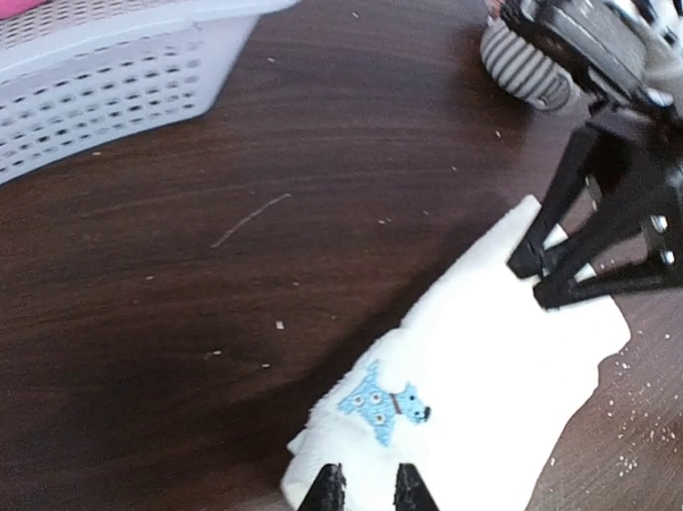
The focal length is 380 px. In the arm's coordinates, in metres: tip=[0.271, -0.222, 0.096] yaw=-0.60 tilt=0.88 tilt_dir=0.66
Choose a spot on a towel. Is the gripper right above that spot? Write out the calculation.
Towel: pixel (466, 393)
Going straight down, the gripper lands at: (305, 460)
Error right in the picture ~ 0.080 m
Error up in the picture ~ 0.033 m
Picture right, in the arm's axes = (cos(yaw), sin(yaw)) = (cos(-0.60), sin(-0.60)) = (0.825, -0.565)
Picture up, in the arm's axes = (-sin(yaw), cos(yaw)) = (0.565, 0.825)
Move = error right * picture right + error up * picture up = 0.080 * (0.825, -0.565) + 0.033 * (0.565, 0.825) = (0.085, -0.018) m
Target = tip + move = (0.271, -0.222) + (0.085, -0.018) = (0.356, -0.240) m
Distance to move = sqrt(0.085**2 + (-0.018)**2) = 0.087 m
Lined up (within 0.02 m)? 0.087 >= 0.02, so no
